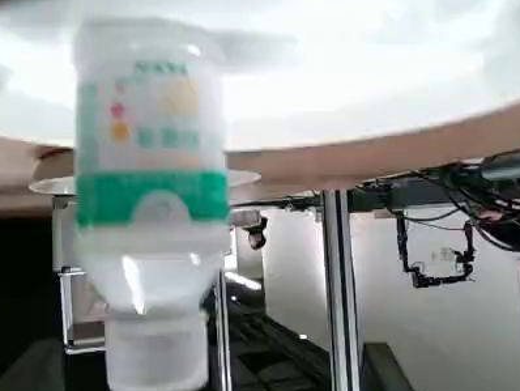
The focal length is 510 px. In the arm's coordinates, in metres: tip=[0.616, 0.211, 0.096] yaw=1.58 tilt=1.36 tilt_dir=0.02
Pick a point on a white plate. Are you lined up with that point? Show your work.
White plate: at (373, 4)
Going straight down, the gripper lands at: (213, 326)
Gap right in the picture ≈ 0.051 m
Gap up in the picture ≈ 0.033 m
Picture right, in the arm's axes = (cos(yaw), sin(yaw)) = (cos(1.58), sin(1.58)) = (-0.009, 1.000)
Picture up, in the arm's axes = (-sin(yaw), cos(yaw)) = (-1.000, -0.009)
Move = gap right * picture right + gap up * picture up = 0.051 * (-0.009, 1.000) + 0.033 * (-1.000, -0.009) = (-0.033, 0.051) m
New position = tip + move = (0.616, 0.211) + (-0.033, 0.051) = (0.583, 0.262) m
Distance to move = sqrt((-0.033)^2 + 0.051^2) = 0.061 m
Lined up (within 0.02 m)? 0.061 >= 0.02, so no
